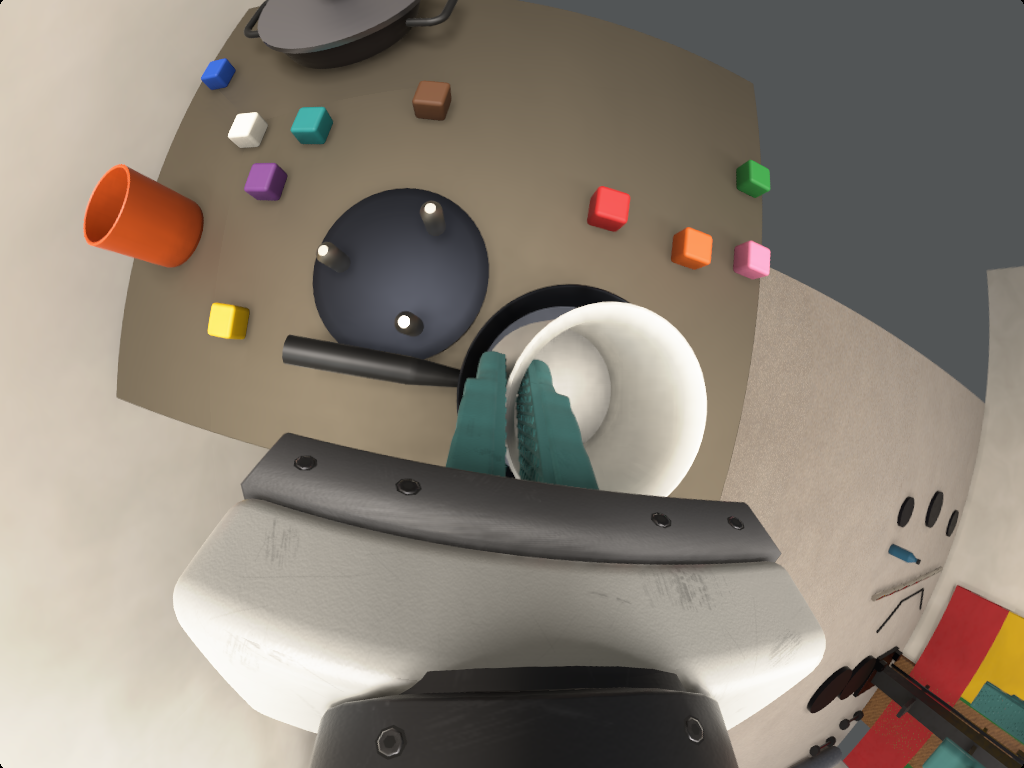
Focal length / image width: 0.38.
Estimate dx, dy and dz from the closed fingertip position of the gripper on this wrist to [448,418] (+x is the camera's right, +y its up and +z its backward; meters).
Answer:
(-0.053, -0.032, -0.134)

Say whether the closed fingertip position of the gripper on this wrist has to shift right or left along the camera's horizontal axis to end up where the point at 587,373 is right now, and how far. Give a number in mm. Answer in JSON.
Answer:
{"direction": "right", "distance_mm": 55}

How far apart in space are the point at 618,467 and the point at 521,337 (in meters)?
0.092

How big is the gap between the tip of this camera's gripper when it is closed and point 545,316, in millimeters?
144

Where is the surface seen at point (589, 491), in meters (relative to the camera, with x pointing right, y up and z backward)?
(0.016, -0.022, -0.077)

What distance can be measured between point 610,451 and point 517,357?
10.1 cm

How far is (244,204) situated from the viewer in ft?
0.940

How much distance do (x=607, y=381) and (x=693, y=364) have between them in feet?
0.367

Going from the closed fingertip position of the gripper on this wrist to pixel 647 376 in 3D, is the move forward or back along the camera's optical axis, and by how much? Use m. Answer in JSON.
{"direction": "forward", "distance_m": 0.028}

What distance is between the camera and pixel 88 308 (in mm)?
245

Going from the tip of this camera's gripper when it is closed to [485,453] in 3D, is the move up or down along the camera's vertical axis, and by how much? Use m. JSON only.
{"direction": "down", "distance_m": 0.021}

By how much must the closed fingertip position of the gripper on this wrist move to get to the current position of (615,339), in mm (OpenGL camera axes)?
(62, 24, -36)

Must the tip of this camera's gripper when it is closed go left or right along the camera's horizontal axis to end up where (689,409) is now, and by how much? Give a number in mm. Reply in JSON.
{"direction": "right", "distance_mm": 88}

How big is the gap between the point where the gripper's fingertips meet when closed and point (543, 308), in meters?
0.145

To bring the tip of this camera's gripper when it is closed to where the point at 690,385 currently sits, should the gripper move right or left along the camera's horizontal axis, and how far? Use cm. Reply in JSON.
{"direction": "right", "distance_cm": 8.7}

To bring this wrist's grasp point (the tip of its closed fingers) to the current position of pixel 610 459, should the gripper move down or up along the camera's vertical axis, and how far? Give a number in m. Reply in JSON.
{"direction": "down", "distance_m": 0.049}

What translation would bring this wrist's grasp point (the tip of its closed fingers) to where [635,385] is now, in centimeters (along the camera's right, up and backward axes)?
(7.8, -0.4, -4.8)

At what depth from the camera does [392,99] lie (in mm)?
293

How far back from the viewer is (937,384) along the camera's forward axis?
4.511ft

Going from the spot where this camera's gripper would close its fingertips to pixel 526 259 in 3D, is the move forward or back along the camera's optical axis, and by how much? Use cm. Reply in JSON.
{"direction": "forward", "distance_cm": 13.0}
